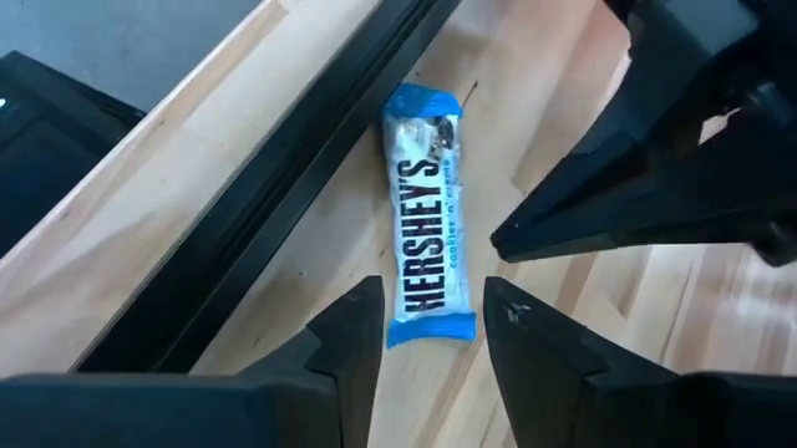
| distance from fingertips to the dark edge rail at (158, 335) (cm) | 6.8 |
